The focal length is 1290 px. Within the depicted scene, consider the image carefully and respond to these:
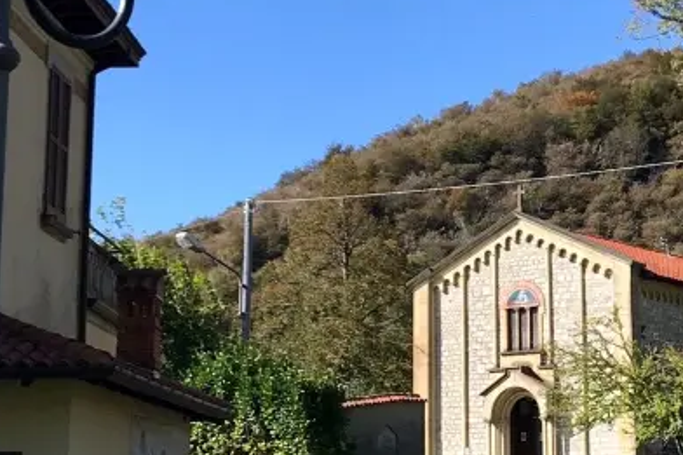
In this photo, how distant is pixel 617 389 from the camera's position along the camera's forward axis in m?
39.3

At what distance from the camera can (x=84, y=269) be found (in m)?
16.2

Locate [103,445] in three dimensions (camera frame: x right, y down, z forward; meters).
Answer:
(-2.17, 2.00, 12.35)

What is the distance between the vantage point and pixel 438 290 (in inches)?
1847

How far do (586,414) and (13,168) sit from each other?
29.1m

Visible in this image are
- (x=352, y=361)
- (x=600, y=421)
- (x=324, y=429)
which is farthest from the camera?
(x=352, y=361)

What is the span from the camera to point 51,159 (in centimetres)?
1500

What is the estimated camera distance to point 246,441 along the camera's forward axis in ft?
86.1

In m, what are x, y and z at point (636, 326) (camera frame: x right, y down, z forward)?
(9.81, 3.32, 42.44)

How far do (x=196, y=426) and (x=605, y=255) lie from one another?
66.9ft

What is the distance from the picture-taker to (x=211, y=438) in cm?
2661

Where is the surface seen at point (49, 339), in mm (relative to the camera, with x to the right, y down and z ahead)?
(-2468, 944, 11424)

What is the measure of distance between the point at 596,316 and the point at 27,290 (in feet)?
102

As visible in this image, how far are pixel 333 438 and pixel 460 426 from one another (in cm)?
1936

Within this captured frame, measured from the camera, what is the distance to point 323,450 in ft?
85.0

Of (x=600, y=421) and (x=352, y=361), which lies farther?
(x=352, y=361)

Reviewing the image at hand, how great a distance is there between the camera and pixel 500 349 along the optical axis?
148 feet

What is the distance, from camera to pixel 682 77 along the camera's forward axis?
25.4 m

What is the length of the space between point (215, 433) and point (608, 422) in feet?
58.4

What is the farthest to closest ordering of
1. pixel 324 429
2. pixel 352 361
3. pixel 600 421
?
1. pixel 352 361
2. pixel 600 421
3. pixel 324 429

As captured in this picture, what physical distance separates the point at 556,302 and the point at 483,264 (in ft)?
10.9
